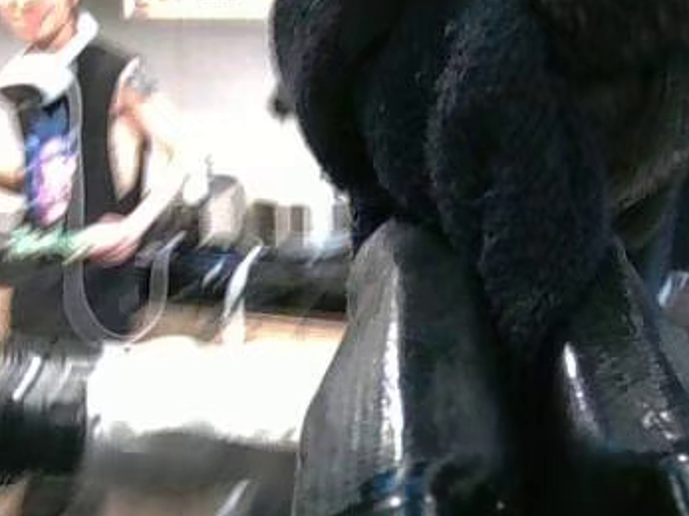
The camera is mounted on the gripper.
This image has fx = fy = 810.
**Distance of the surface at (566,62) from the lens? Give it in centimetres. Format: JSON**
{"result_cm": 6.5}

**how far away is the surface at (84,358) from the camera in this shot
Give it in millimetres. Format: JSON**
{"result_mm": 342}

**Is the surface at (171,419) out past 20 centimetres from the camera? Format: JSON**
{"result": true}

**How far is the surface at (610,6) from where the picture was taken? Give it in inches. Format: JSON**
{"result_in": 2.5}

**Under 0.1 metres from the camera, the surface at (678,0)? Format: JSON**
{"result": true}

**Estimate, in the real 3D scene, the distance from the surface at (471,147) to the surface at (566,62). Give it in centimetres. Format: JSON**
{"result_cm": 1.1}

